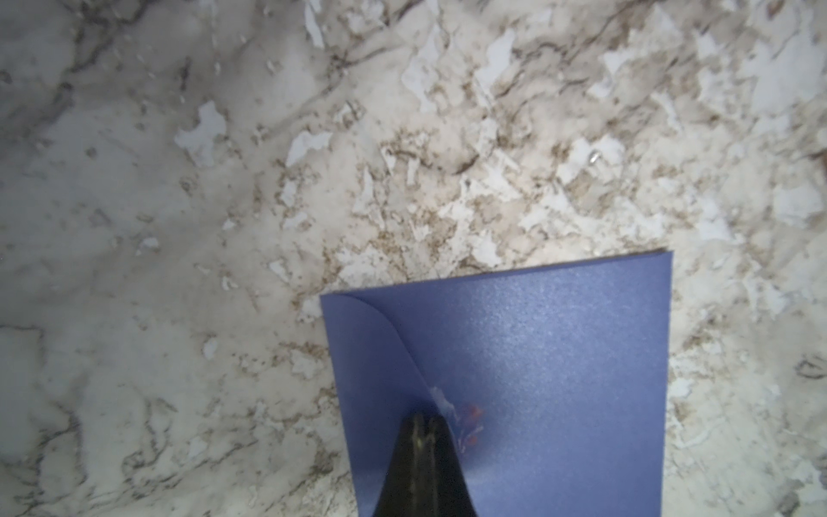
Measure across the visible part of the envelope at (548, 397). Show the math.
Physical size ≈ 10.9 cm
Edges: (343, 422), (666, 383)
Size in the image = √((666 − 343)² + (422 − 383)²) = 325 px
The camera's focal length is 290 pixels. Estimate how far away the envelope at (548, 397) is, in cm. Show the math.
Depth = focal length × physical size ÷ size in the image = 290 × 10.9 ÷ 325 = 9.7 cm
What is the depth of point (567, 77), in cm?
8.1
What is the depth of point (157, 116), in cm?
7.9
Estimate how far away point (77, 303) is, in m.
0.087
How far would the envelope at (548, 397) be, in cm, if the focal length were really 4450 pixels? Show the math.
Depth = focal length × physical size ÷ size in the image = 4450 × 10.9 ÷ 325 = 149.2 cm
